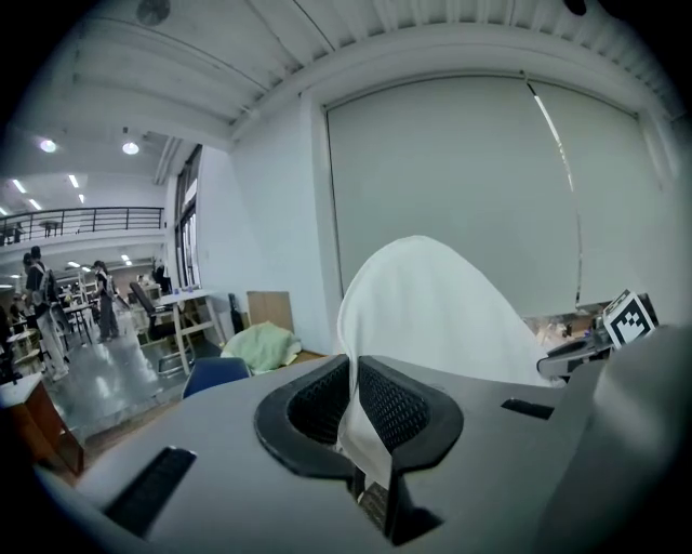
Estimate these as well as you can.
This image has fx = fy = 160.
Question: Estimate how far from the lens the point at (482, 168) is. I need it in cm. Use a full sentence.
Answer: Relative to the camera, the point at (482, 168) sits at a depth of 72.2cm.

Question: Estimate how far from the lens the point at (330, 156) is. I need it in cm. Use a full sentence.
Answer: Relative to the camera, the point at (330, 156) sits at a depth of 111.9cm.

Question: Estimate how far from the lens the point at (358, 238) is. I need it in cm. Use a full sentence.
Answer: Relative to the camera, the point at (358, 238) sits at a depth of 111.9cm.

